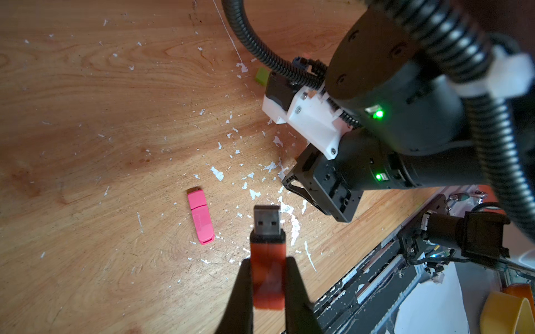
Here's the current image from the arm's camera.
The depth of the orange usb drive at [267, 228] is 8cm.
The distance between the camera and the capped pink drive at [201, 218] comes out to 22cm.
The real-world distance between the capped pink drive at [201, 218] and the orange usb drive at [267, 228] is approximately 16cm.
